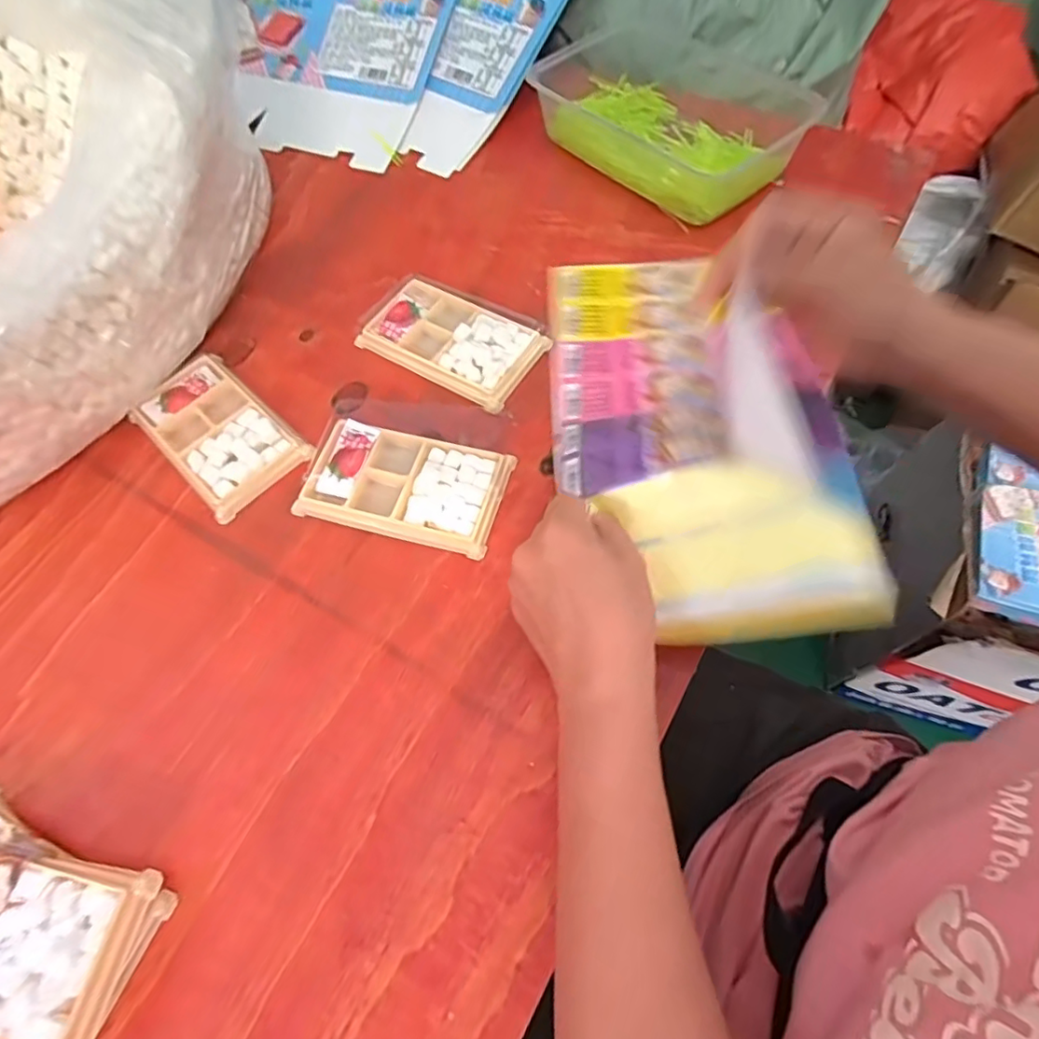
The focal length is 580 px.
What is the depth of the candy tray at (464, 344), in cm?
45.3
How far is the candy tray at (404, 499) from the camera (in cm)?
39.8
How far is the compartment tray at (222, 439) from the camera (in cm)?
42.6
